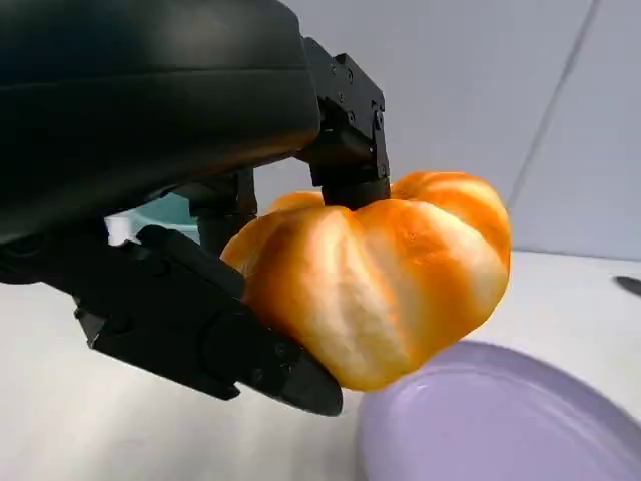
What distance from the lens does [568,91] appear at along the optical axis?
0.44m

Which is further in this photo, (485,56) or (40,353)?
(485,56)

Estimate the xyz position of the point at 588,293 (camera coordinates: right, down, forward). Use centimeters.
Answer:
(31.1, 6.1, 46.3)

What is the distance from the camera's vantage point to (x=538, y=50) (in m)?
0.41

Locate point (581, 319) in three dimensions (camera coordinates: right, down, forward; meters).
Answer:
(0.269, 0.082, 0.412)

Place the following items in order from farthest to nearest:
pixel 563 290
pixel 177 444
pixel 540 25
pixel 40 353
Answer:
pixel 563 290 → pixel 540 25 → pixel 40 353 → pixel 177 444

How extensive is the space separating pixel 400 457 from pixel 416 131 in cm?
33.9

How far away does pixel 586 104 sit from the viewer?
44.5 centimetres

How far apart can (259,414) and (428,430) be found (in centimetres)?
11.2

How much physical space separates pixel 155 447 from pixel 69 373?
8.9cm

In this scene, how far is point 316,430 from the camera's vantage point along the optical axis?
0.25 m

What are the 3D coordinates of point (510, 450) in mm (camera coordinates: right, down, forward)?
(120, 137, 255)

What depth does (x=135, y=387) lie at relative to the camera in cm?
26.3

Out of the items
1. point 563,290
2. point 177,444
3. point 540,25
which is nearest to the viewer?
point 177,444

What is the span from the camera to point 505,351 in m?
0.32

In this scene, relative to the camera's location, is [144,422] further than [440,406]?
No

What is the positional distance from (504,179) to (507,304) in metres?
0.16

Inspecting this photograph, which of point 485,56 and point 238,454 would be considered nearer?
point 238,454

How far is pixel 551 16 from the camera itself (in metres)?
0.39

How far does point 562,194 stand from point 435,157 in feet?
0.60

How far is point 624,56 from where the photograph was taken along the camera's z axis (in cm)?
41.8

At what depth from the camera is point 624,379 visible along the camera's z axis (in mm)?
336

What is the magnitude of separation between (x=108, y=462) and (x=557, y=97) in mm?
526
